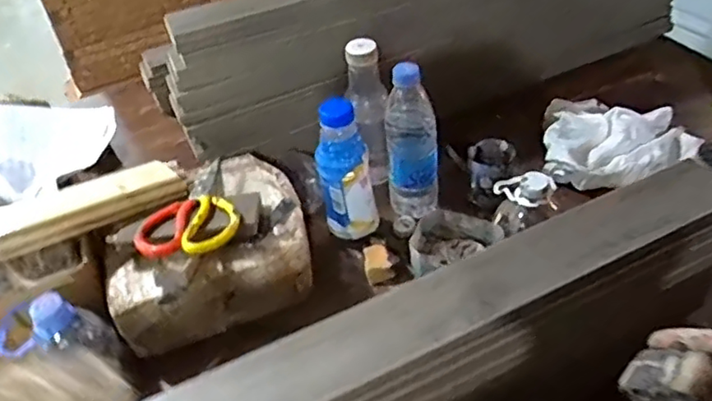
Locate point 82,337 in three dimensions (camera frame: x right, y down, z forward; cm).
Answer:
(-27.8, 13.9, 64.1)

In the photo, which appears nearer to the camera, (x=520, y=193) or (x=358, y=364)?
(x=358, y=364)

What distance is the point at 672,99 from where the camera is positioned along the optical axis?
1.00 meters

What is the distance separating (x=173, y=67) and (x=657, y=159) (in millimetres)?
627

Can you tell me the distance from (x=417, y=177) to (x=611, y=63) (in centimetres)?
39.0

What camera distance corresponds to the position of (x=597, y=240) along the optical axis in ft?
1.65

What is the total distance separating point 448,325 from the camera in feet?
1.54

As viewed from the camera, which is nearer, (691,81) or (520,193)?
(520,193)

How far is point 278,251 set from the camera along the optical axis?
0.70 m

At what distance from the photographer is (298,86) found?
824 millimetres

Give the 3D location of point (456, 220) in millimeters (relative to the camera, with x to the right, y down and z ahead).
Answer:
(120, 24, 749)

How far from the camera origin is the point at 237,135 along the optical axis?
3.022ft

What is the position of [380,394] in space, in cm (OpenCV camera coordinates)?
(1.8, 14.2, 45.9)

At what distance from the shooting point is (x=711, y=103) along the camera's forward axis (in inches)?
35.08

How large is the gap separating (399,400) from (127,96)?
844 mm

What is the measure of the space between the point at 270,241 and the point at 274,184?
0.333ft

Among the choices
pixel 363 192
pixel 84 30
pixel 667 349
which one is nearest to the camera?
pixel 667 349

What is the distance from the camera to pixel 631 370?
1.065 feet

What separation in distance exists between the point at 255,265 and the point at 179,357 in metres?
0.16

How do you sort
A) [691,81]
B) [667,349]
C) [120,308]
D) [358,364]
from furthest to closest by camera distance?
[691,81]
[120,308]
[358,364]
[667,349]

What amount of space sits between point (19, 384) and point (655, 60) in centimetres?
94.4

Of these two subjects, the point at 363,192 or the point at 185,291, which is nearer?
the point at 185,291

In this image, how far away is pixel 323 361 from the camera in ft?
1.50
